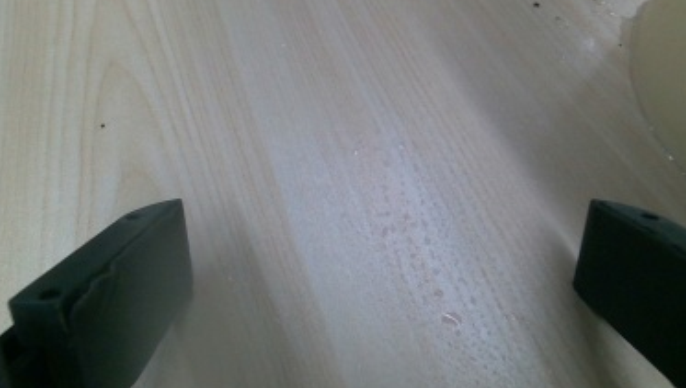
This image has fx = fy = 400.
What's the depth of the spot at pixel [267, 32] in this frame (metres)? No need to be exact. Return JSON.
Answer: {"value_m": 0.14}
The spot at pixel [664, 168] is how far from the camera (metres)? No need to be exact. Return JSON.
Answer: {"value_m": 0.11}
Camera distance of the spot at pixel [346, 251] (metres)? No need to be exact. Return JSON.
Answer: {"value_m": 0.10}
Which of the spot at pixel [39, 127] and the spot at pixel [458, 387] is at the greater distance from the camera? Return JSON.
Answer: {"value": "spot at pixel [39, 127]"}
